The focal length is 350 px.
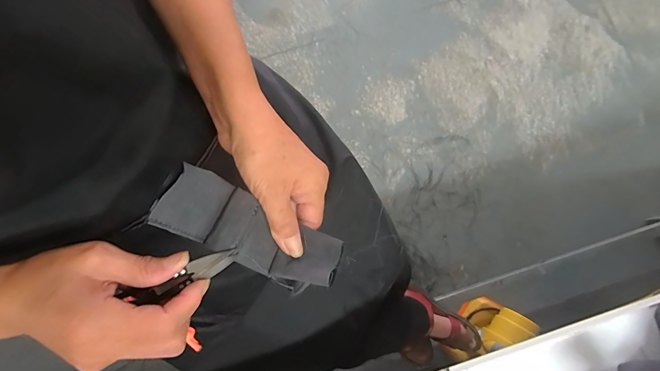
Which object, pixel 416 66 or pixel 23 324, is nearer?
pixel 23 324

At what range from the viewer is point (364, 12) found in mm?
1276

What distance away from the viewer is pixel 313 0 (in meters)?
1.30

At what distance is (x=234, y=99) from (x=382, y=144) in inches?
37.09

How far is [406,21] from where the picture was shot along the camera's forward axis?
1254 millimetres

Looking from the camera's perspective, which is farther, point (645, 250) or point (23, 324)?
point (645, 250)

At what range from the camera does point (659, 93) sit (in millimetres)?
1216

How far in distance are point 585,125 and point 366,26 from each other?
0.83 meters

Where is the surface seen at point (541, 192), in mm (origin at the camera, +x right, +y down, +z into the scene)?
(677, 23, 1131)

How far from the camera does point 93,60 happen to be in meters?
0.20

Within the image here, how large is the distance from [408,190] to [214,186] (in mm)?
949

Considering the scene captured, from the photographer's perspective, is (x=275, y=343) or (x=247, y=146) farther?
(x=275, y=343)

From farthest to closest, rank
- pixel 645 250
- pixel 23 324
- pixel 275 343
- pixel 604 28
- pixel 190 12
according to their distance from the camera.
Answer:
pixel 604 28, pixel 645 250, pixel 275 343, pixel 190 12, pixel 23 324

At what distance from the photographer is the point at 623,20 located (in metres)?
1.25

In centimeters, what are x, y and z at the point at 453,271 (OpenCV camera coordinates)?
(38.2, 26.7, 109.5)

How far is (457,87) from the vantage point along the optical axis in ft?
3.95

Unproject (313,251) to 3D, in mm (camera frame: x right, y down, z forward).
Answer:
(-12, 49, 262)

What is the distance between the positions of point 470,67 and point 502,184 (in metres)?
0.42

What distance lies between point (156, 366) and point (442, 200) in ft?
3.35

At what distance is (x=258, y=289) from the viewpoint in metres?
0.43

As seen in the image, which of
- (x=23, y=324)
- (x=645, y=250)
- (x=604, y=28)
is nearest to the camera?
(x=23, y=324)

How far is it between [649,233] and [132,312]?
1353 millimetres

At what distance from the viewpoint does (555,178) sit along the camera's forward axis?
45.30 inches
